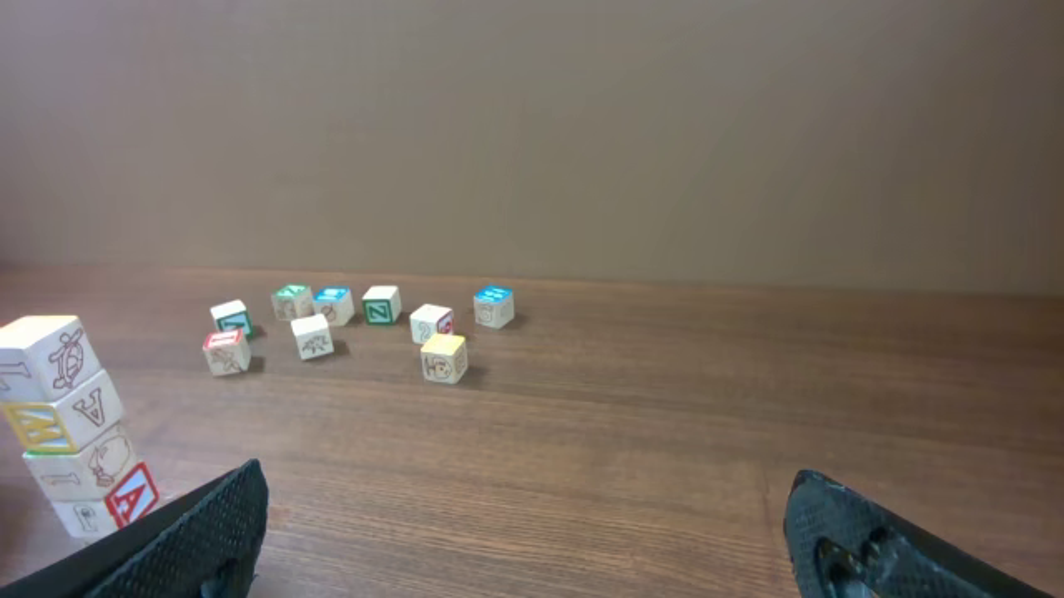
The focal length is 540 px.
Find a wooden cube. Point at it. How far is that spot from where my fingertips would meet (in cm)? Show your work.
Where the fingertips would meet: at (525, 495), depth ≈ 9.5 cm
Wooden cube: at (444, 359), depth ≈ 45.1 cm
Ahead = object depth - fingertip depth = 45.1 - 9.5 = 35.6 cm
Right of the fingertips ≈ -6.8 cm
Down from the fingertips ≈ 1.7 cm
Distance = √(ahead² + right² + down²) = √(35.6² + (-6.8)² + 1.7²) = 36.3 cm
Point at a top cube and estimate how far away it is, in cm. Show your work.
Position in the image: (50, 362)
Edge pixels: (49, 316), (49, 401)
Size in the image = 401 - 316 = 85 px
True size ≈ 4.1 cm
Depth = focal length · true size / size in the image = 540 · 4.1 / 85 = 26.0 cm
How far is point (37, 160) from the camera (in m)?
0.72
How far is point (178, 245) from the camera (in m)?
0.73
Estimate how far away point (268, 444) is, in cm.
39.8
